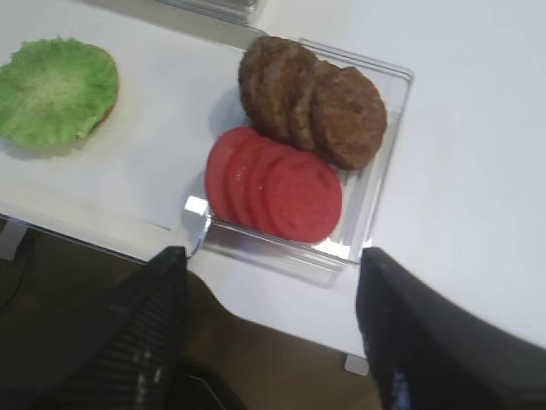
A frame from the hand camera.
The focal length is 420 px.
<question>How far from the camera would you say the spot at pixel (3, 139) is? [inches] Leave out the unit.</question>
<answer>15.6</answer>
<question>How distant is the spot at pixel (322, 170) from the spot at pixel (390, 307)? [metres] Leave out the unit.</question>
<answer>0.284</answer>
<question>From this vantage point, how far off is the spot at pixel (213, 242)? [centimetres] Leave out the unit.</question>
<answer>37.2</answer>
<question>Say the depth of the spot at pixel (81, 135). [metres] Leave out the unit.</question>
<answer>0.378</answer>
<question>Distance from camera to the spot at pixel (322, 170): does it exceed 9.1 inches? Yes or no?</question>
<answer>yes</answer>
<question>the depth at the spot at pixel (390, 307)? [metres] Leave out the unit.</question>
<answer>0.095</answer>
